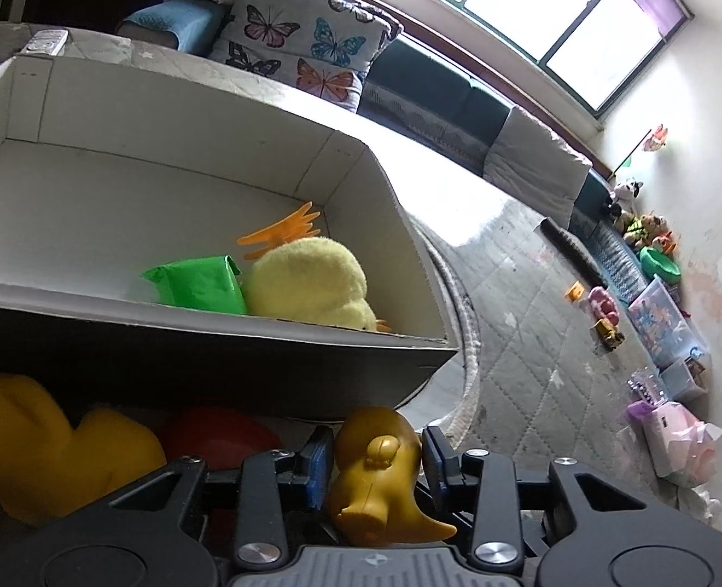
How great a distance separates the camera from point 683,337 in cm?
145.2

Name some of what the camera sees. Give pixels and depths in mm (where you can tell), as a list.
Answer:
- yellow plastic toy animal (380, 479): 122 mm
- butterfly pillow (309, 41): 1298 mm
- yellow plush duck (314, 282): 188 mm
- green packet (199, 285): 174 mm
- white cardboard box (210, 331): 120 mm
- larger yellow toy (19, 441)

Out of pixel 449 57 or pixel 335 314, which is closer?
pixel 335 314

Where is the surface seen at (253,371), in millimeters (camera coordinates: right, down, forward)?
(-40, 28, 145)

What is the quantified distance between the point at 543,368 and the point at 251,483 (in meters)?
0.327

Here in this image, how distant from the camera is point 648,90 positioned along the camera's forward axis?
210.3 centimetres

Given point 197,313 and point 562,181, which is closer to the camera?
point 197,313

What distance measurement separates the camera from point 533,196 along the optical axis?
1.864 m

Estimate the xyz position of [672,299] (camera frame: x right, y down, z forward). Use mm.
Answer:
(1625, -18, 1673)

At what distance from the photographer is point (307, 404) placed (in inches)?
7.12

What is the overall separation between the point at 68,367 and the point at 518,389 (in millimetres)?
302

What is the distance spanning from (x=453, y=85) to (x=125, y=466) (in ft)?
6.399

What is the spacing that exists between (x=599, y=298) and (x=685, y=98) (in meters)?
2.564

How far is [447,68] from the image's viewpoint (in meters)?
1.636

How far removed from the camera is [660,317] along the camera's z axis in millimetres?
1574

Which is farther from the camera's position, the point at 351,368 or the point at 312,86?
the point at 312,86

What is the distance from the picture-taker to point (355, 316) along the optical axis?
18.7cm

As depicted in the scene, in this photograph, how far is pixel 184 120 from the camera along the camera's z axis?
241 mm
